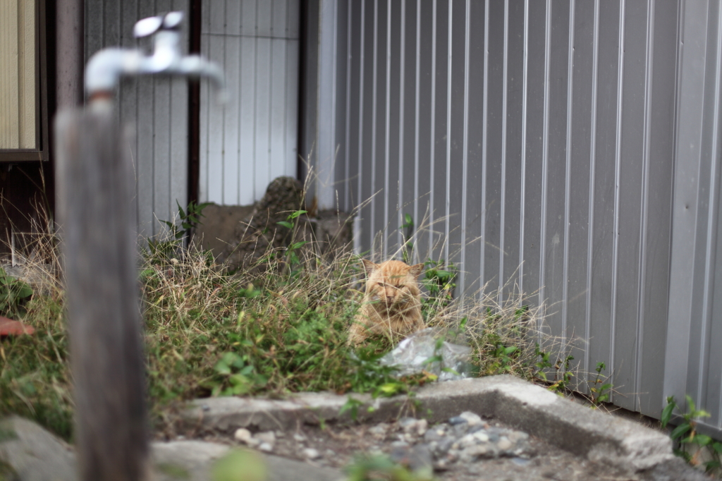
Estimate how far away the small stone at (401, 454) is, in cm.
223.0
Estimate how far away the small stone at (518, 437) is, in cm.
261.1
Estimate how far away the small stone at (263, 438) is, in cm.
232.2
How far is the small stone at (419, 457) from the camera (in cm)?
218.0
